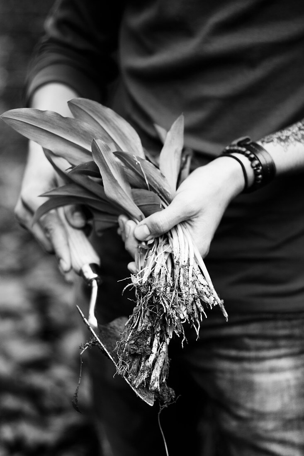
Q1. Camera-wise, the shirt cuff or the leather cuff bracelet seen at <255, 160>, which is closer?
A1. the leather cuff bracelet

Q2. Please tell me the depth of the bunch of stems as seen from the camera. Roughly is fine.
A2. 71 cm

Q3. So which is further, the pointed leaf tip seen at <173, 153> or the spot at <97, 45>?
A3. the spot at <97, 45>

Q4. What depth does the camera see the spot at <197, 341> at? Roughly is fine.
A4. 87 cm

